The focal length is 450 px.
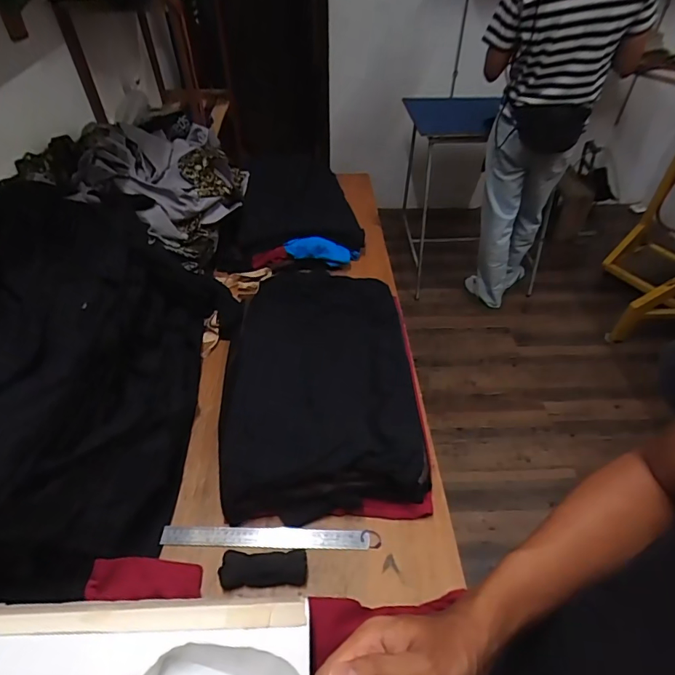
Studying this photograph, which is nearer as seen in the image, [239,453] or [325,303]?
[239,453]

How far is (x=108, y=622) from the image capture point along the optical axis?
48.8 centimetres

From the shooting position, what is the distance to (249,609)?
0.508m

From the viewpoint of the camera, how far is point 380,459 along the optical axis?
0.713 metres

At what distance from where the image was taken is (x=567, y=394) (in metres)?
1.965

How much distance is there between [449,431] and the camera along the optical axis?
1.793m

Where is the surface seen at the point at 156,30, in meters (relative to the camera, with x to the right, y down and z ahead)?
(-0.741, -1.252, 1.834)

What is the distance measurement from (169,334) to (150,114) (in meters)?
1.205

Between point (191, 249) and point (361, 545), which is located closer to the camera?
point (361, 545)

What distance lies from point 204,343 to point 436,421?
1.127 meters

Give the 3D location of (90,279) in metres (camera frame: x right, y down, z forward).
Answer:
(-0.389, -0.091, 0.708)

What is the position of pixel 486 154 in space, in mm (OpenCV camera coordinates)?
(703, -860, 2112)

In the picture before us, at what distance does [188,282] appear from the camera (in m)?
1.003

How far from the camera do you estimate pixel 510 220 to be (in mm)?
2034

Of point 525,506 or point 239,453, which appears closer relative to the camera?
point 239,453

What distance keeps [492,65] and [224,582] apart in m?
1.861

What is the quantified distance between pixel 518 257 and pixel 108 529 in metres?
2.198

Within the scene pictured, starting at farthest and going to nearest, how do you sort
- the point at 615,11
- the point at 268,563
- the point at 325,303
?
1. the point at 615,11
2. the point at 325,303
3. the point at 268,563

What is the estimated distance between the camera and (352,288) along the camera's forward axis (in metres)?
1.039

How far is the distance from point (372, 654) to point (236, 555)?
0.431 metres

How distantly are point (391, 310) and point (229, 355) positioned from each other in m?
0.384

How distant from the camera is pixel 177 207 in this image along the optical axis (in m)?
1.056

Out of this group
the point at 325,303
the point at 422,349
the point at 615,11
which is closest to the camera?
the point at 325,303
